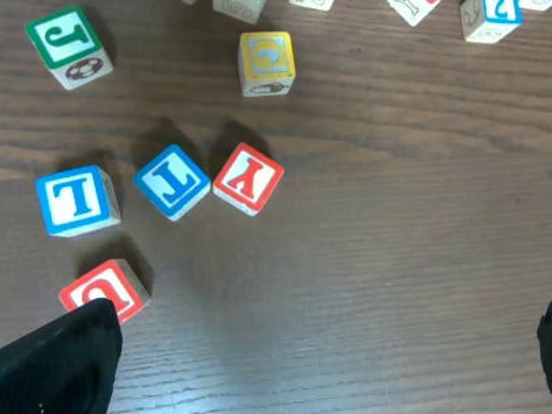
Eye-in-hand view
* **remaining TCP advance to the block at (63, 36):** 175 millimeters.
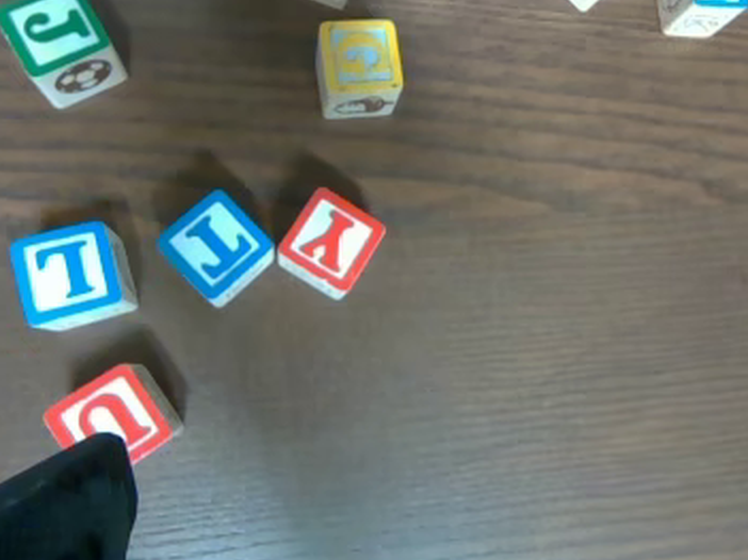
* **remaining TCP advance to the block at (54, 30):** 182 millimeters.
